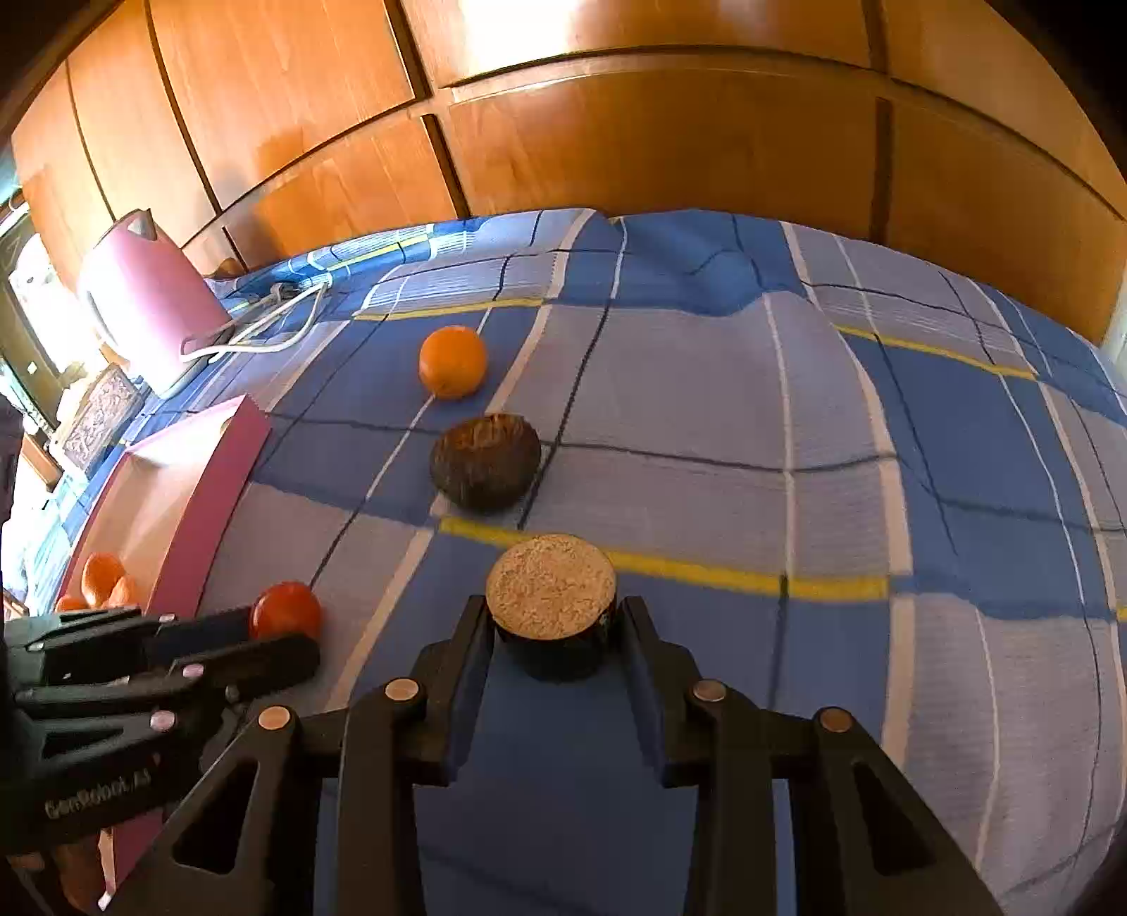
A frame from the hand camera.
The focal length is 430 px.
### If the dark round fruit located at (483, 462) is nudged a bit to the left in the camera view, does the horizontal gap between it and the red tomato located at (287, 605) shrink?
Yes

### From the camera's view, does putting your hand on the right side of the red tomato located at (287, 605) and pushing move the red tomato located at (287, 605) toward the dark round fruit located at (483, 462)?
No

